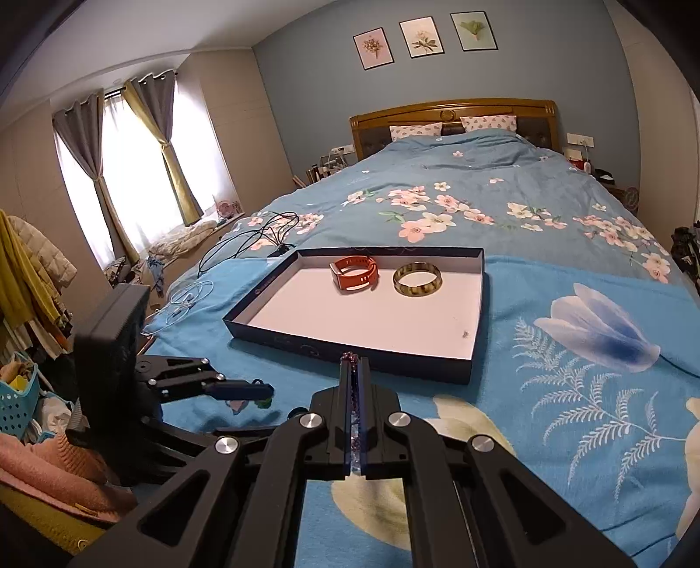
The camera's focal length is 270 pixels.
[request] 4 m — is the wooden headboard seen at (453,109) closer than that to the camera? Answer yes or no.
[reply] yes
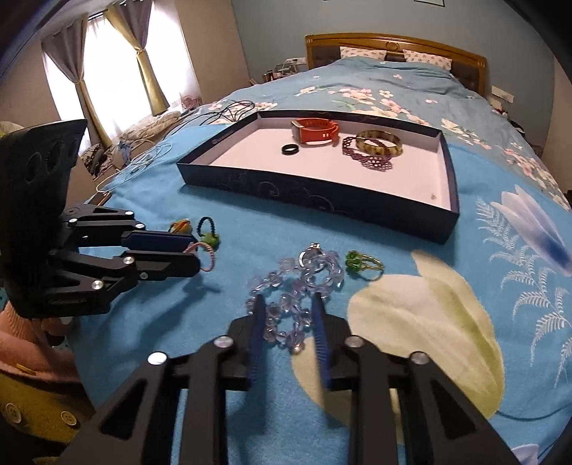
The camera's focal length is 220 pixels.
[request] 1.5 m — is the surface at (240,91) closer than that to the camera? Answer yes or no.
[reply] yes
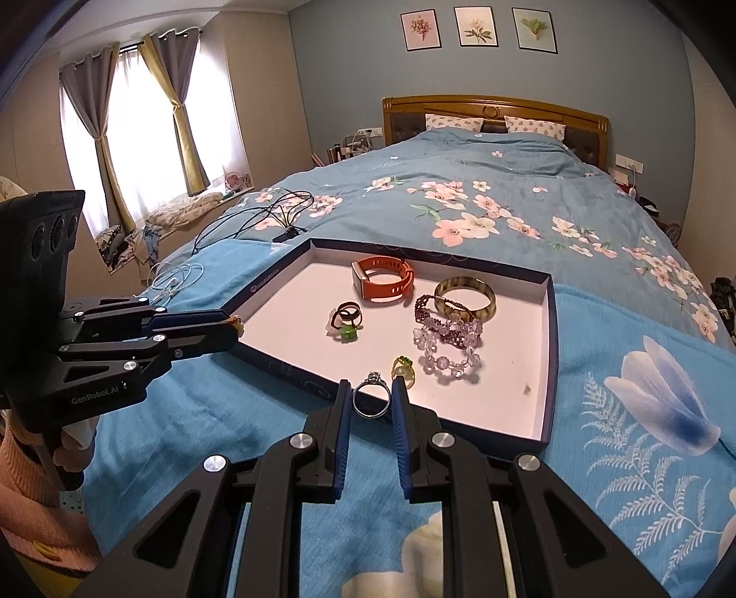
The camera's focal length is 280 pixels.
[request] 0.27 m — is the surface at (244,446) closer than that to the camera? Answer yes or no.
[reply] yes
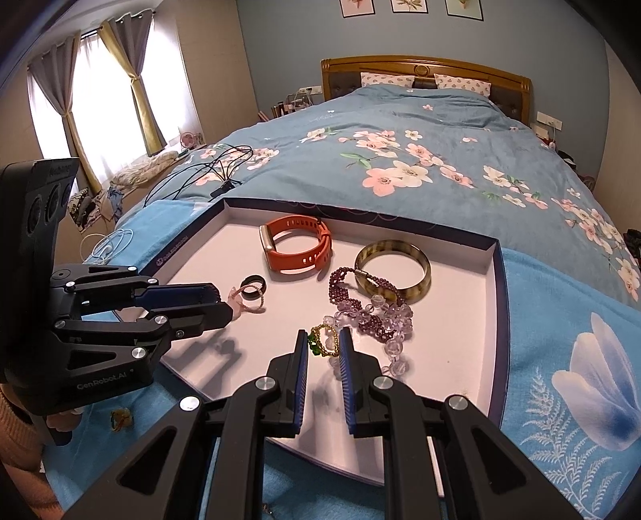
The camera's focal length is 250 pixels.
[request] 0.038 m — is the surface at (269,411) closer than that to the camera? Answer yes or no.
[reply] no
